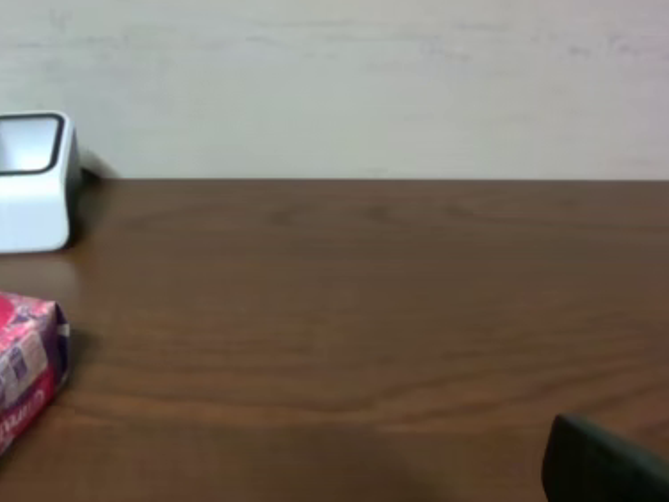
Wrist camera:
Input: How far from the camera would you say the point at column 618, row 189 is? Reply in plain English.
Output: The point at column 618, row 189 has a depth from the camera of 63.5 cm.
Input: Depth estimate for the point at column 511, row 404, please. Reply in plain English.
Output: The distance from the camera to the point at column 511, row 404 is 34.9 cm.
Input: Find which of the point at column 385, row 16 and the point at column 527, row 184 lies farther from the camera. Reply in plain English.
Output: Between the point at column 527, row 184 and the point at column 385, row 16, the one that lies farther from the camera is the point at column 527, row 184.
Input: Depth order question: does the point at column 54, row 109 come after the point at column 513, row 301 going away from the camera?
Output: yes
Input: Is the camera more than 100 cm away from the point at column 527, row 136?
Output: no
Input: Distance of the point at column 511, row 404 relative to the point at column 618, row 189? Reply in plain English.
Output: The distance of the point at column 618, row 189 from the point at column 511, row 404 is about 37.0 cm.
